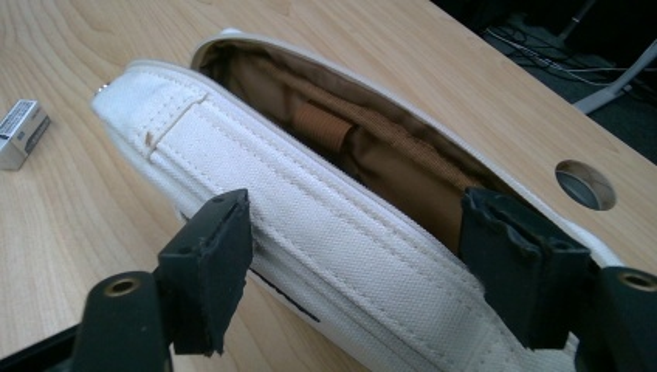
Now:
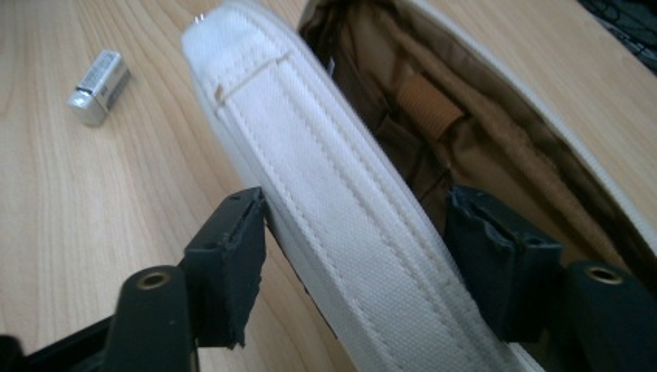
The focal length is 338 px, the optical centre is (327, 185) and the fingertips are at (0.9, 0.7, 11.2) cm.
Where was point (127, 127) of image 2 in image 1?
[48, 167]
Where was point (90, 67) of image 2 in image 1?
[6, 115]
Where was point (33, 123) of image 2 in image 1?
out of view
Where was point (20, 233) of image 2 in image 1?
out of view
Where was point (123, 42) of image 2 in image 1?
[41, 92]
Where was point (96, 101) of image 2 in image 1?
[13, 146]
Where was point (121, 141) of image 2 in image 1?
[42, 181]
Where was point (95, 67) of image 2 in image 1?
[11, 115]
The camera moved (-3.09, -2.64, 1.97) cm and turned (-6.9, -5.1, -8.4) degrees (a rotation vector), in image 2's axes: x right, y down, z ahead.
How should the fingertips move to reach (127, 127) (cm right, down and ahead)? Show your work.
In image 1: (48, 167)
Lens distortion: small
Without the rotation = (48, 167) rotated by (6.9, 5.1, 8.4) degrees = (98, 91)
Parallax in y = 91 − 127 = -36 px
Pixels from centre = 91 − 185 = -94 px
Depth = (focal length × move down − pixels from centre × move ahead) ÷ parallax = (338 × (-2.64) − (-94) × 1.97) ÷ (-36) = (-892.32 − (-185.18)) ÷ (-36) = -707.14 ÷ (-36) = 19.6 cm
Right of the camera = (x − centre x) × depth ÷ focal length = (127 − 327) × 19.6 ÷ 338 = -11.6 cm
Down from the camera = (y − centre y) × depth ÷ focal length = (127 − 185) × 19.6 ÷ 338 = -3.4 cm
From the fingertips = (right, down, depth) − fingertips = (-11.6, -3.4, 19.6) − (0.9, 0.7, 11.2) = (-12.5, -4.1, 8.4) cm
Between the fingers? no
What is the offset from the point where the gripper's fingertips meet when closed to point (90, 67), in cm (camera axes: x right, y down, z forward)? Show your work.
In image 1: (6, 115)
Lens distortion: small
Without the rotation = (6, 115) rotated by (6.9, 5.1, 8.4) degrees = (63, 35)
Parallax in y = 35 − 67 = -32 px
Pixels from centre = 35 − 185 = -150 px
Depth = (focal length × move down − pixels from centre × move ahead) ÷ parallax = (338 × (-2.64) − (-150) × 1.97) ÷ (-32) = (-892.32 − (-295.5)) ÷ (-32) = -596.82 ÷ (-32) = 18.7 cm
Right of the camera ≈ -13.3 cm
Down from the camera ≈ -6.6 cm
From the fingertips = (right, down, depth) − fingertips = (-13.3, -6.6, 18.7) − (0.9, 0.7, 11.2) = (-14.2, -7.3, 7.5) cm
Between the fingers? no
